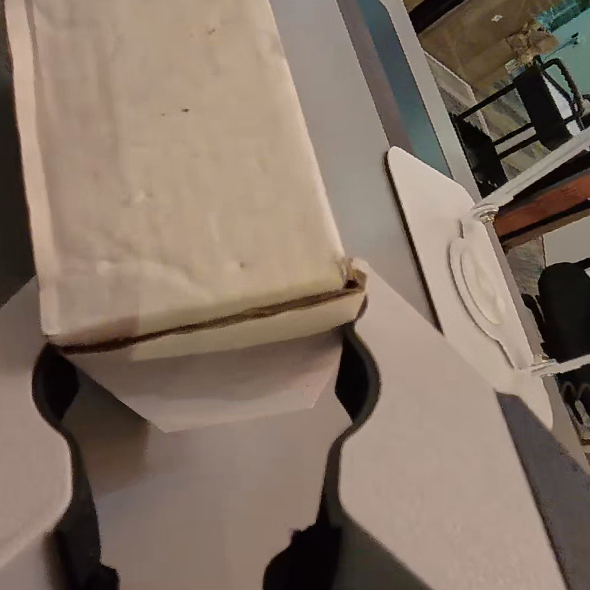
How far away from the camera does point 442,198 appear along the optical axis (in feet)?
1.66

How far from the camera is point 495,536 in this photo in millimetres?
73

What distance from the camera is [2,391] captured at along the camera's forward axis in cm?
8.3

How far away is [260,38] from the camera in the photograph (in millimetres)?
111

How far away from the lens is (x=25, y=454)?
7.3cm

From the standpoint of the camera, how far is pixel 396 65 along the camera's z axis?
0.57 meters

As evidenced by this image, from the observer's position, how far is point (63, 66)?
4.10 inches

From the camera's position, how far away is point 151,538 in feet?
0.56
